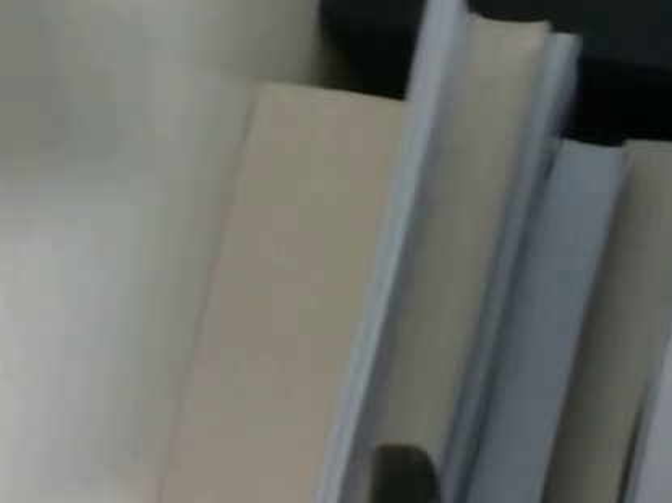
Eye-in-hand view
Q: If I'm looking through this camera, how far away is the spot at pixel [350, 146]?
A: 0.203 m
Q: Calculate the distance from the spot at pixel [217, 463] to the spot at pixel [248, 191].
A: 0.058 m
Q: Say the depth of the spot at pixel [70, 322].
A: 0.175 m
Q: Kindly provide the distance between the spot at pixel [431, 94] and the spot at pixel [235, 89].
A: 0.052 m
